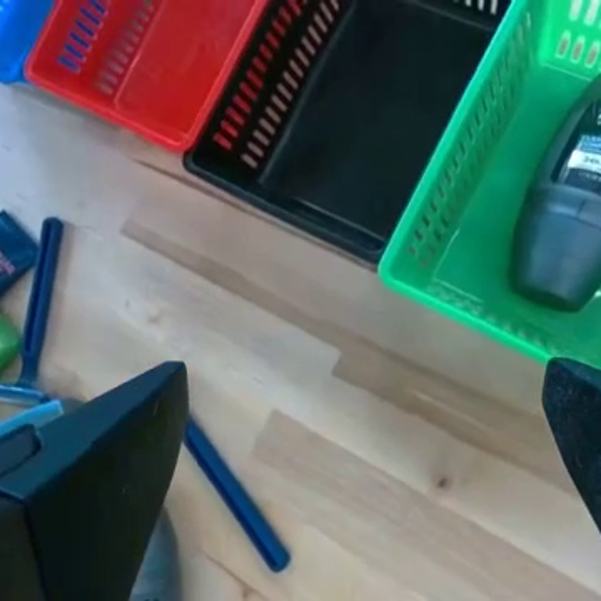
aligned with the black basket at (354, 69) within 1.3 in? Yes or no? No
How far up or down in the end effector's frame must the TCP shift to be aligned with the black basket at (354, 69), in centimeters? 7 cm up
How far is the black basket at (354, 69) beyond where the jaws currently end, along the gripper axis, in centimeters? Around 22 cm
